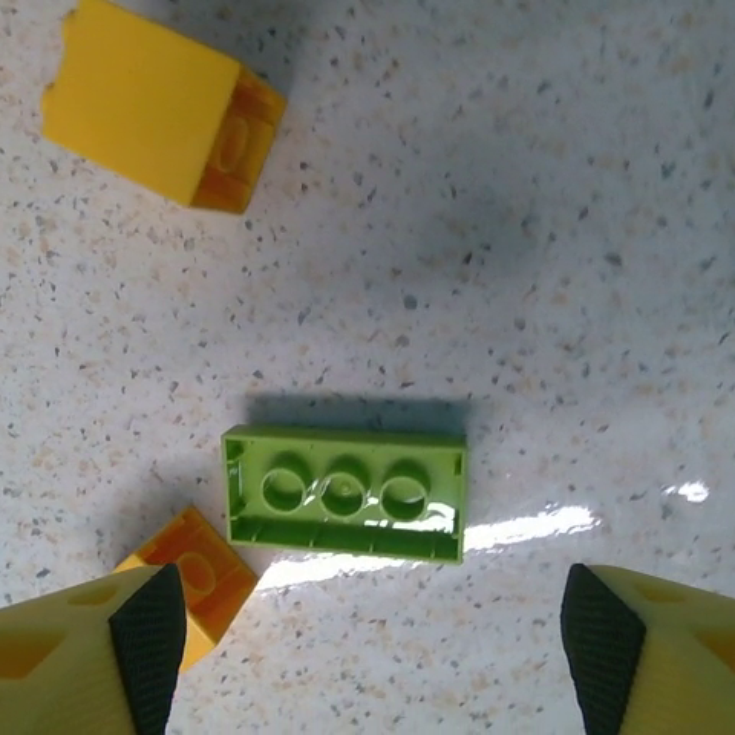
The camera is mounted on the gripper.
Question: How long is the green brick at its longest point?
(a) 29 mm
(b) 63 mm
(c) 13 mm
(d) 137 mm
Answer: (b)

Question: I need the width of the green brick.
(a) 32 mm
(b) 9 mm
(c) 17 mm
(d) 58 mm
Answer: (a)

